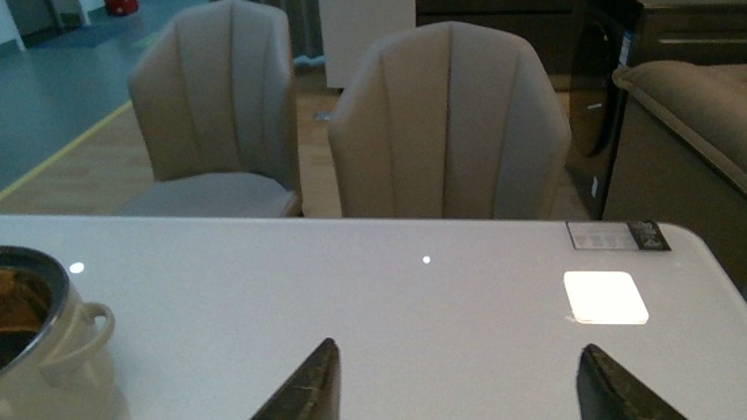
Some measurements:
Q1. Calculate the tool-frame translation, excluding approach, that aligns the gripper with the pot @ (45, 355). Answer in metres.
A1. It's 0.286 m left and 0.207 m down.

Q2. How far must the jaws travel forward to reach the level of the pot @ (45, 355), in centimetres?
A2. About 22.7 cm.

